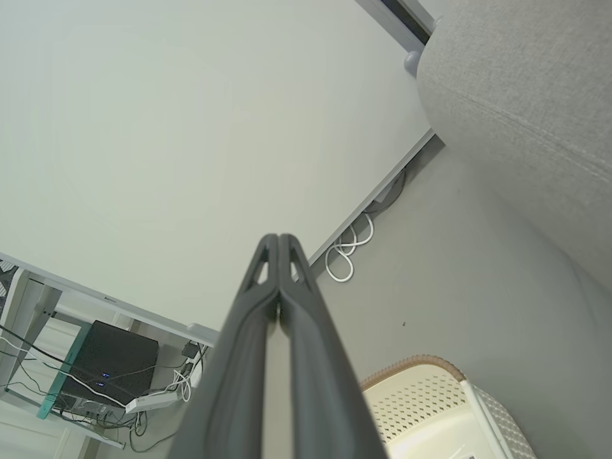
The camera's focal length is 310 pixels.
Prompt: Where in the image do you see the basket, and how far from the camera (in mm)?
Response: x=429, y=395, 453 millimetres

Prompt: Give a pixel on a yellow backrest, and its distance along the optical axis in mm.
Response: I can't see the yellow backrest here.

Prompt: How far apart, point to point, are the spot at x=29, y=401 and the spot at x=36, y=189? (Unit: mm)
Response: ~1476 millimetres

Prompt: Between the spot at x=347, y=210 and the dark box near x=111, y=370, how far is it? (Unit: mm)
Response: ~1784 millimetres

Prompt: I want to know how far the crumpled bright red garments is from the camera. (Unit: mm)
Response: I'd need a view that shows the crumpled bright red garments, and this one doesn't.

